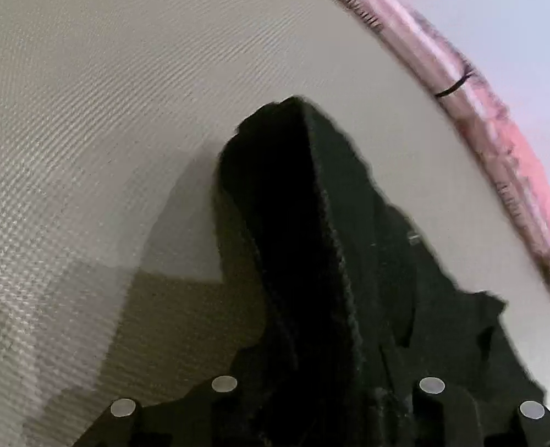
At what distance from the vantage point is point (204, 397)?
75mm

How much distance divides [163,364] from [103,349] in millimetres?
25

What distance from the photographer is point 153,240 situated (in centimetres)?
13.8

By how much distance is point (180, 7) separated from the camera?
0.196 metres

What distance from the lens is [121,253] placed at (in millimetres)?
127

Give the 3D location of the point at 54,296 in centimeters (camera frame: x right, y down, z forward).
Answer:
(-8.3, 2.6, 10.5)

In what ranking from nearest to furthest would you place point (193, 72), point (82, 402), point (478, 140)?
point (82, 402)
point (193, 72)
point (478, 140)

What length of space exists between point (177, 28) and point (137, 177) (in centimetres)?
11.5

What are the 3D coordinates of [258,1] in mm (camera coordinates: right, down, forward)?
(-22, -197, 256)

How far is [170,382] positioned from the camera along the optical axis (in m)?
0.119

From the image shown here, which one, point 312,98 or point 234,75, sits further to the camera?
point 312,98

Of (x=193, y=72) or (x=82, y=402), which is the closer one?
(x=82, y=402)

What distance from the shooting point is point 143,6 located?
17.7cm

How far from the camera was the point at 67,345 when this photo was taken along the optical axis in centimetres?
10.1

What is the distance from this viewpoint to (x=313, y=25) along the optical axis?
0.969 ft

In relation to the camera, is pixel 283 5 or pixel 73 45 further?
pixel 283 5

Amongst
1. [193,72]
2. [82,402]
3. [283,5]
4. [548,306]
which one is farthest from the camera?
[548,306]

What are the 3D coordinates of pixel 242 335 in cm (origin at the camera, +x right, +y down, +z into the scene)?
(-1.5, 5.0, 14.6)

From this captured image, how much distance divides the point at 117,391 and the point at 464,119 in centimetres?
50.1

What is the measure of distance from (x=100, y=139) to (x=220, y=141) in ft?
0.216

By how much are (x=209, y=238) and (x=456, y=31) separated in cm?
59.1

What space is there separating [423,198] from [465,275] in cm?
9.1

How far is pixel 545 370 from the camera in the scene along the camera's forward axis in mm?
414
